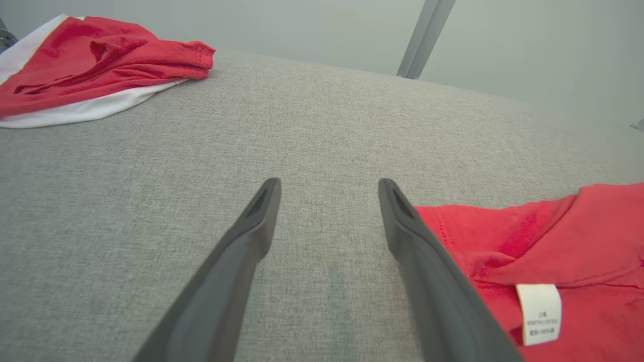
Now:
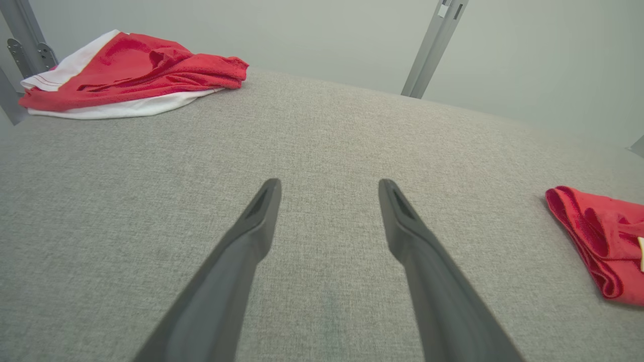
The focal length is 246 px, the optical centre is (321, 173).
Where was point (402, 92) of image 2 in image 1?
[398, 72]
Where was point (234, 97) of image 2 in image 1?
[199, 90]
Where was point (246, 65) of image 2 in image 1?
[212, 50]
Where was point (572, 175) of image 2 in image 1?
[585, 168]
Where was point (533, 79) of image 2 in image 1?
[541, 52]
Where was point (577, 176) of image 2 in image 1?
[590, 169]
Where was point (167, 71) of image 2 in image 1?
[115, 64]
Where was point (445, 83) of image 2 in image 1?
[445, 59]
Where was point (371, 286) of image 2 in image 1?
[351, 332]
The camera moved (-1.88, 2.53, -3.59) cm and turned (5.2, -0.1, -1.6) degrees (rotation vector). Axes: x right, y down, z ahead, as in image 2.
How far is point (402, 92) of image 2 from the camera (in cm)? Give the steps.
Match in image 1: (398, 72)
Lens distortion: small
With the camera's turn undone = (398, 72) rotated by (-5.2, 0.1, 1.6) degrees = (398, 99)
Parallax in y = 99 − 92 = 7 px, too small to triangulate
Estimated depth ≈ 72.9 cm
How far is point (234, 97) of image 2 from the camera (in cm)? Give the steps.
Match in image 1: (199, 90)
Lens distortion: small
With the camera's turn undone = (199, 90) rotated by (-5.2, 0.1, 1.6) degrees = (205, 111)
Parallax in x = 205 − 234 = -29 px
Pixels from centre = 205 − 321 = -116 px
Depth = (focal length × move right − pixels from centre × move ahead) / parallax = (246 × (-1.88) − (-116) × (-3.59)) / (-29) = (-462.48 − 416.44) / (-29) = -878.92 / (-29) = 30.3 cm
